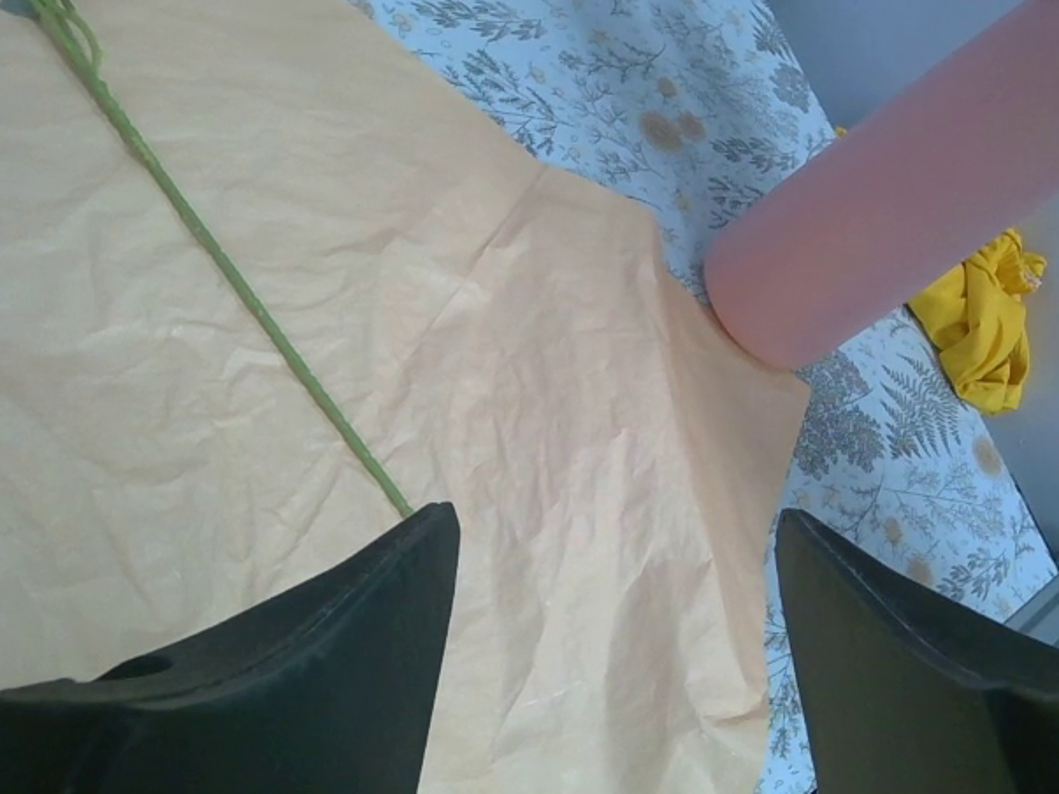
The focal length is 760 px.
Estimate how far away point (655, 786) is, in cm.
38.2
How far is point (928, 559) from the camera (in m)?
0.59
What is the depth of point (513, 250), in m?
0.47
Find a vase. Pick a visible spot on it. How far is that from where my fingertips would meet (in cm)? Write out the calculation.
Where the fingertips would meet: pixel (621, 525), depth ≈ 14.9 cm
Vase: pixel (1030, 106), depth ≈ 37.9 cm
Forward = object depth - fingertip depth = 37.9 - 14.9 = 23.0 cm
Right of the fingertips ≈ 20.4 cm
Down from the fingertips ≈ -18.3 cm
Total distance = sqrt(forward^2 + right^2 + down^2) = sqrt(23.0^2 + 20.4^2 + (-18.3)^2) = 35.8 cm
